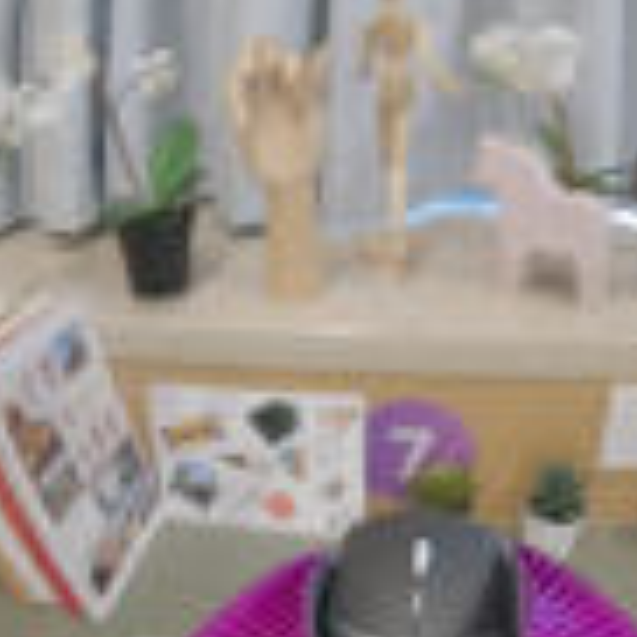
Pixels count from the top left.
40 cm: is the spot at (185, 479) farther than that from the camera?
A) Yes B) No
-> A)
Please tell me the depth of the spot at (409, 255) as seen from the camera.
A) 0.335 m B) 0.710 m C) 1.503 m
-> B)
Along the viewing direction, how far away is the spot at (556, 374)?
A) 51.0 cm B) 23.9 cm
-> A)
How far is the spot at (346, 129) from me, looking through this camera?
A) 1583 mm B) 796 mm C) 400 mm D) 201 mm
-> B)
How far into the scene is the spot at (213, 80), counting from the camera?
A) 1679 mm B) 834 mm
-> B)
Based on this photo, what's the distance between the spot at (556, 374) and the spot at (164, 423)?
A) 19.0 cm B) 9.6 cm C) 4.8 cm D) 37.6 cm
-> D)
